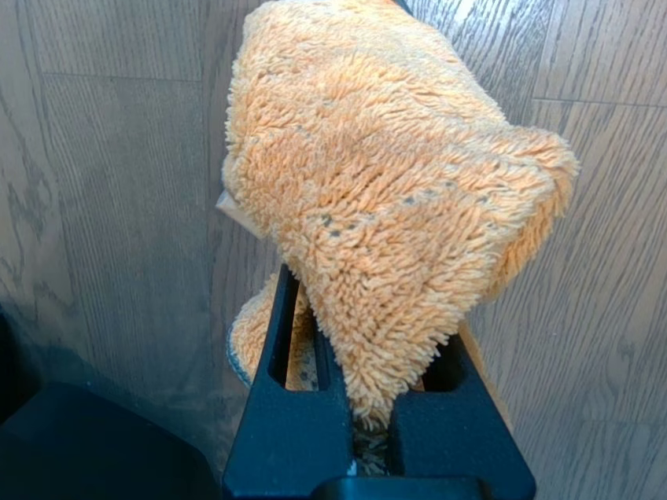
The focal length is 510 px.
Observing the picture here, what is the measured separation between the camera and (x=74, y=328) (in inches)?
18.88

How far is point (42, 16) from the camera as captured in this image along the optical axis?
0.363m

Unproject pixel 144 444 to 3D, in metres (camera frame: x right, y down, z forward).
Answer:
(-0.186, 0.190, 0.485)

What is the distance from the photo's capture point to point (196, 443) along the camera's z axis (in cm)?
53.8

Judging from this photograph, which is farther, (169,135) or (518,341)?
(518,341)

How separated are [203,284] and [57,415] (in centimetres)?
17.6

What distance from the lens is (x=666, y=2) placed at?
368 millimetres

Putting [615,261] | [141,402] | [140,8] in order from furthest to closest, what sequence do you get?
[141,402]
[615,261]
[140,8]

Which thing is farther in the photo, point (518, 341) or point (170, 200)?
point (518, 341)

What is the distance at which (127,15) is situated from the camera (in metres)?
0.364

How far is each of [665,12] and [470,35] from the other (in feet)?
0.453

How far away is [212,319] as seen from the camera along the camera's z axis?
47.5 centimetres

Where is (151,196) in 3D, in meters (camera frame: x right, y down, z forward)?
(-0.156, -0.047, 0.423)

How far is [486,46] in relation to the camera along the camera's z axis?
37.7 centimetres

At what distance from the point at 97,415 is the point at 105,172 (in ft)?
0.778

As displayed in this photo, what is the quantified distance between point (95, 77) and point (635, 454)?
2.099ft

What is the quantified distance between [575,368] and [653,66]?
0.279 meters

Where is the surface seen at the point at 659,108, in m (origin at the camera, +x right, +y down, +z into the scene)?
(0.251, -0.109, 0.399)

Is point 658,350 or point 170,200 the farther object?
point 658,350

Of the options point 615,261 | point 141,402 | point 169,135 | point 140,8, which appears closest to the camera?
point 140,8

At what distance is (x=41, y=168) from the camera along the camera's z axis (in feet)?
1.354

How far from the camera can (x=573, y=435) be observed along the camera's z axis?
53.9cm

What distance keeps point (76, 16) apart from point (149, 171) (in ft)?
0.410
